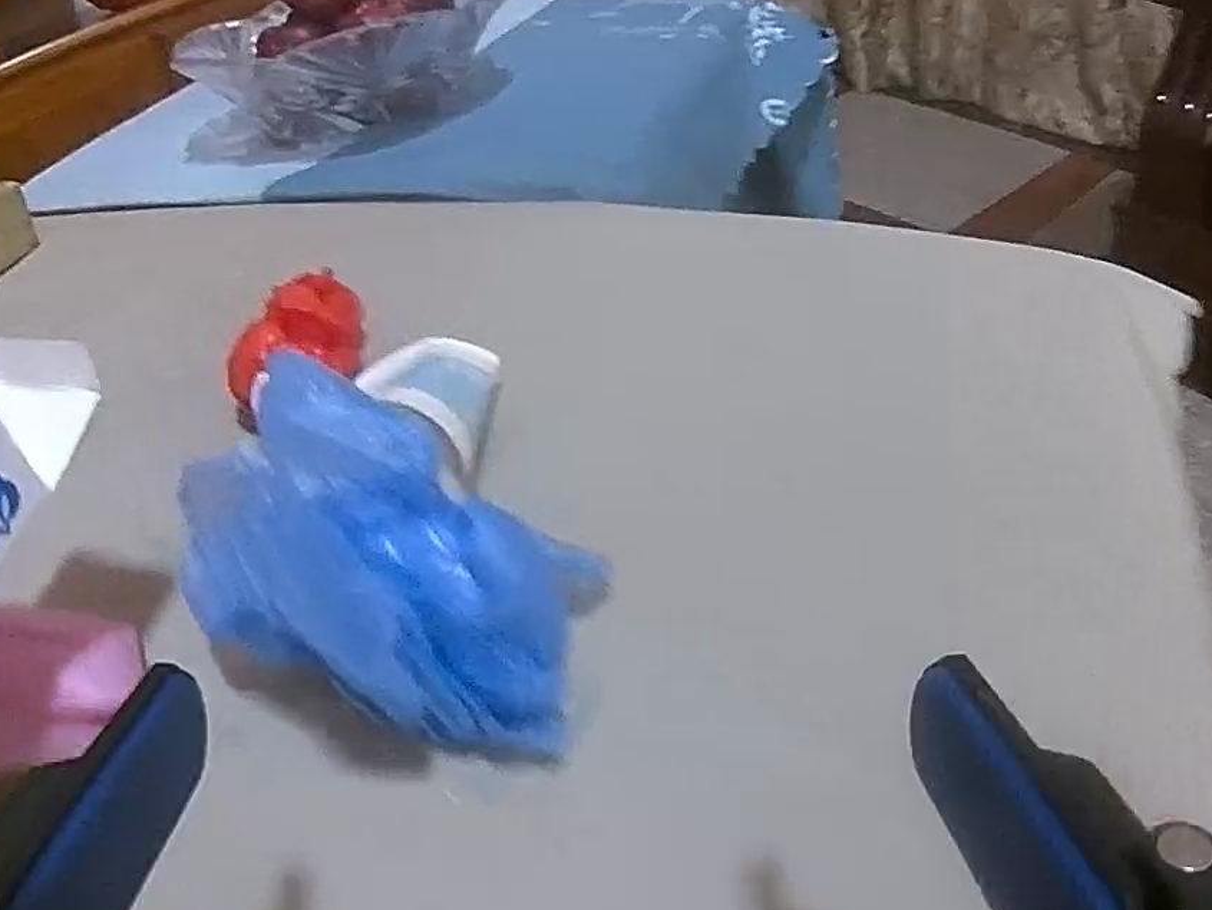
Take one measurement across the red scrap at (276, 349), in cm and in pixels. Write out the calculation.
Physical size: about 5.8 cm
Endpoints: (225, 375), (362, 307)
Size in pixels = sqrt((362 - 225)^2 + (375 - 307)^2) = 153 px
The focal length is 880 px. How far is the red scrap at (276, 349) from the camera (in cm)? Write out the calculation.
Distance = focal length * physical size / size in pixels = 880 * 5.8 / 153 = 33.4 cm
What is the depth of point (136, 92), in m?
1.156
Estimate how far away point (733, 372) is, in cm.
31.5
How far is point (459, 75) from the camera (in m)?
0.611
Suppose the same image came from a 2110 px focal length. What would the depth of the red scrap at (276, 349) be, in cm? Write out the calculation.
Distance = focal length * physical size / size in pixels = 2110 * 5.8 / 153 = 80.0 cm
